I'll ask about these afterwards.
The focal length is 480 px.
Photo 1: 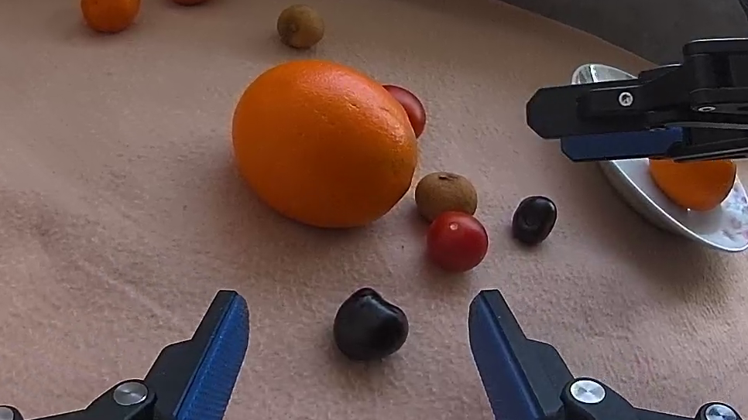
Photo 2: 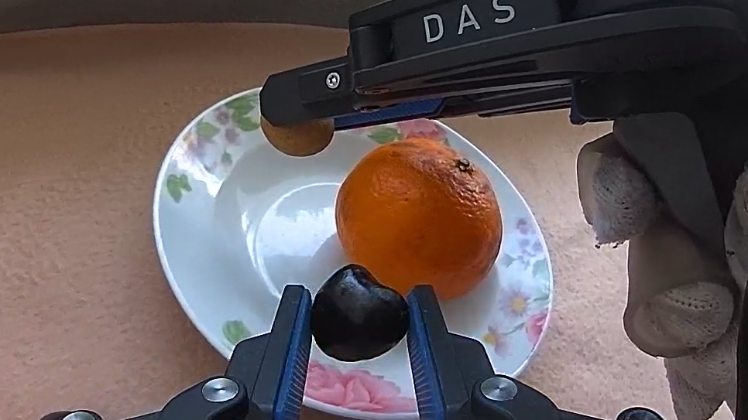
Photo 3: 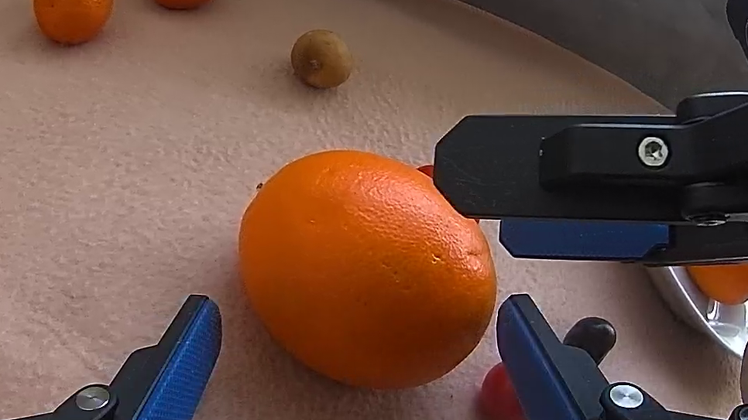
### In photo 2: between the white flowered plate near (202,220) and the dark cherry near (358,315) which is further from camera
white flowered plate

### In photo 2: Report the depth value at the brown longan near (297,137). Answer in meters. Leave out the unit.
0.172

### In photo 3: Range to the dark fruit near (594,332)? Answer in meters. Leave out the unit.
0.170

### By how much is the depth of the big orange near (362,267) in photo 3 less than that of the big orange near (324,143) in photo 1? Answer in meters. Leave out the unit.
0.057

